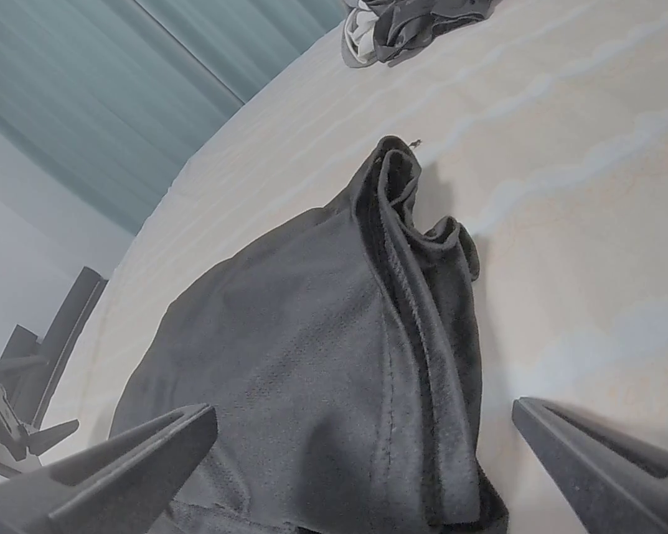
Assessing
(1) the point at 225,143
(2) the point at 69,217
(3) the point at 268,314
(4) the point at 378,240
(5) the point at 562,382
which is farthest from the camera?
(2) the point at 69,217

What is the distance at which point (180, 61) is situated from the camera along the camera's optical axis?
1.440 m

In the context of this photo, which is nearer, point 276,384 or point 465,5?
point 276,384

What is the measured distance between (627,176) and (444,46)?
26.7 centimetres

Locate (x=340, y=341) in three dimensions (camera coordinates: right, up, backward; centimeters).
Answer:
(0.3, -3.0, -13.0)

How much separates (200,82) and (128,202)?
1.234m

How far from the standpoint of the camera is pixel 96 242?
2.269 metres

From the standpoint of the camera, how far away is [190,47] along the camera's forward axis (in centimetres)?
138.7

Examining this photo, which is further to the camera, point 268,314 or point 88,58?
point 88,58

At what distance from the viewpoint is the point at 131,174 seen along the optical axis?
2041 millimetres

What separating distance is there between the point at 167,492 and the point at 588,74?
260 mm

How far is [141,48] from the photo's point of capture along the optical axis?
1370mm

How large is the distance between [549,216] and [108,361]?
64.4 cm

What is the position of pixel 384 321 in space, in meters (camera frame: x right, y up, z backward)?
(0.019, -0.020, -0.118)

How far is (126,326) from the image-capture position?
51.8cm

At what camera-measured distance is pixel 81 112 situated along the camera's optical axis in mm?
1650

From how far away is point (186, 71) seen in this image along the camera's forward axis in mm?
1488

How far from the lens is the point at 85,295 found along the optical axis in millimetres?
2090

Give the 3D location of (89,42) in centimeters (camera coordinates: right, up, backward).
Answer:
(-139.9, 122.7, -130.8)

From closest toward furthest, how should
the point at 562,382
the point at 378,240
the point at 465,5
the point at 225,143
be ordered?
1. the point at 562,382
2. the point at 378,240
3. the point at 465,5
4. the point at 225,143

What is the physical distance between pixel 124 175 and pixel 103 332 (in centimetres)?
188.5

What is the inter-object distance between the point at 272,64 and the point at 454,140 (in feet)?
5.391

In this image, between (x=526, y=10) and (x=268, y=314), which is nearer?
(x=268, y=314)
